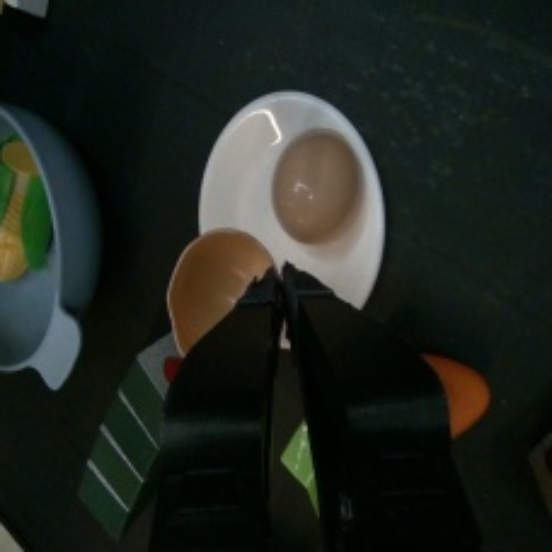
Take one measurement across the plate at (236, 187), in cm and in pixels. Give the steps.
True size ≈ 9.3 cm
Opposite edges: (216, 142), (383, 225)
Apparent size = √((383 - 216)² + (225 - 142)²) = 186 px
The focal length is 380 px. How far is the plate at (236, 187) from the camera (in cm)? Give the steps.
Depth = focal length · true size / apparent size = 380 · 9.3 / 186 = 19.0 cm
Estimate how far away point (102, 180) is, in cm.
26.1
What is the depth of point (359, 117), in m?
0.18
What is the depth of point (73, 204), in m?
0.23
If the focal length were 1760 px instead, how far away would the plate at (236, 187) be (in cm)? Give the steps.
Depth = focal length · true size / apparent size = 1760 · 9.3 / 186 = 88.0 cm
